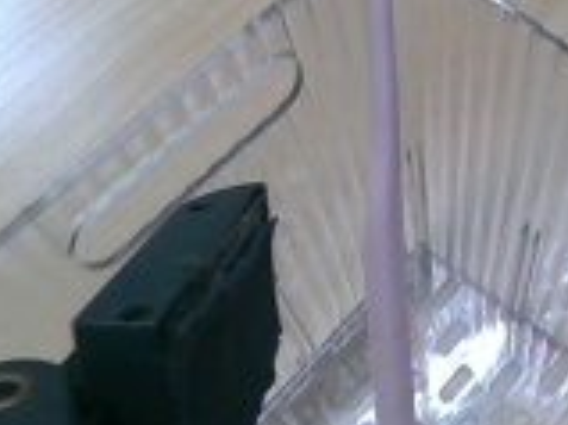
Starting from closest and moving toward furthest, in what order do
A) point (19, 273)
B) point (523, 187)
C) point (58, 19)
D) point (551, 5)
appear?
point (19, 273) → point (523, 187) → point (551, 5) → point (58, 19)

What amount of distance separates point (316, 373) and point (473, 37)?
115 mm

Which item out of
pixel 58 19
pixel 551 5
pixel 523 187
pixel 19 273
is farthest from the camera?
pixel 58 19

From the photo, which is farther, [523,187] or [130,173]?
[523,187]

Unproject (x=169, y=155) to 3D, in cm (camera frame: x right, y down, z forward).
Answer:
(-1.9, -1.0, 14.6)

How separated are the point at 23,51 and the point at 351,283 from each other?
16.6 centimetres

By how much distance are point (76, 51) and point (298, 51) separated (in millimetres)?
178

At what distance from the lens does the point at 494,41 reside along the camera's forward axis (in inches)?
5.68

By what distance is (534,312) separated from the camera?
21.1cm

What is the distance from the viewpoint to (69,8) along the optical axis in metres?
0.322

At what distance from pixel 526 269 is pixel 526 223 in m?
0.022

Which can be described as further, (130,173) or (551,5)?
(551,5)

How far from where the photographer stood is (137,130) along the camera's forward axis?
138 millimetres

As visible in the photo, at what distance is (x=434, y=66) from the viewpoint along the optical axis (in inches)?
6.43

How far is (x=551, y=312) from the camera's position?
20.3 cm

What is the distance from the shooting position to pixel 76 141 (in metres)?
0.290

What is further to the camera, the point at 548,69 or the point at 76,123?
the point at 76,123

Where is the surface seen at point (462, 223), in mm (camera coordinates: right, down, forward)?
(49, 3, 208)

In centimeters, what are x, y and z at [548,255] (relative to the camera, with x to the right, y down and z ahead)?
(6.5, 1.0, 18.4)

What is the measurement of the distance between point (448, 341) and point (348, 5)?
110 millimetres

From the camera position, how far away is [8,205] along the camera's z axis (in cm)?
28.3

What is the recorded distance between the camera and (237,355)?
0.307 ft

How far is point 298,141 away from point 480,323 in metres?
0.092
